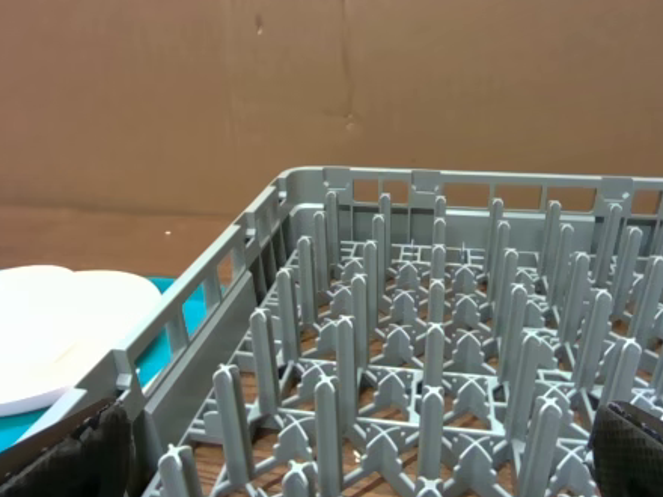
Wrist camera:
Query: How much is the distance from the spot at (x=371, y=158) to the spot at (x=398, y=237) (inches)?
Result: 5.4 inches
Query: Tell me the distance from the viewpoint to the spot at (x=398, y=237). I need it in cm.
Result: 50.1 centimeters
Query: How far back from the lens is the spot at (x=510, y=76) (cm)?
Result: 52.0 centimeters
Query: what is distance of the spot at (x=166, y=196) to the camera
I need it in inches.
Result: 27.2 inches
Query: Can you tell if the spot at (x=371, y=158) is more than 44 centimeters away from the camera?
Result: yes
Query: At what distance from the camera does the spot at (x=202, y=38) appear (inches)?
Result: 23.3 inches
